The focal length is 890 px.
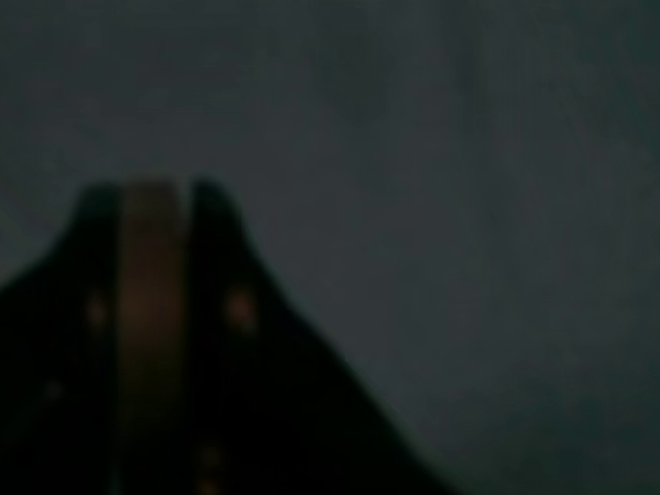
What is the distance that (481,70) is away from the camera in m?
0.13

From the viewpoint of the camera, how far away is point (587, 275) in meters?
0.14

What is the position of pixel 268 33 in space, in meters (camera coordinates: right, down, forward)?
(-0.010, -0.031, 0.134)

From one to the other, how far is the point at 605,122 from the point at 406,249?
0.03 metres

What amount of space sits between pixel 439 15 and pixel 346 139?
0.068 ft

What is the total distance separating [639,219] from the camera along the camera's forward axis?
0.14 metres

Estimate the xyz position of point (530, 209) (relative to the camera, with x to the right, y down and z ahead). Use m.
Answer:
(0.027, -0.005, 0.136)

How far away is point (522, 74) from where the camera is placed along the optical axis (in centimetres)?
13.4

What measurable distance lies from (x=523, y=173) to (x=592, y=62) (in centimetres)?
1.7

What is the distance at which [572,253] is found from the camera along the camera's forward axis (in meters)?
0.14

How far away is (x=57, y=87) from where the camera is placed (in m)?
0.14

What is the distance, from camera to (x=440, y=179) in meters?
0.14

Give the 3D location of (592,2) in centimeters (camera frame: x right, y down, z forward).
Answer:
(3.4, -3.3, 13.3)

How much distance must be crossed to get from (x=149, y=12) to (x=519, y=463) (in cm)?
8.8

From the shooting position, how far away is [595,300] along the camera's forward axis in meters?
0.14

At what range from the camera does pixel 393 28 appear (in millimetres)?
133
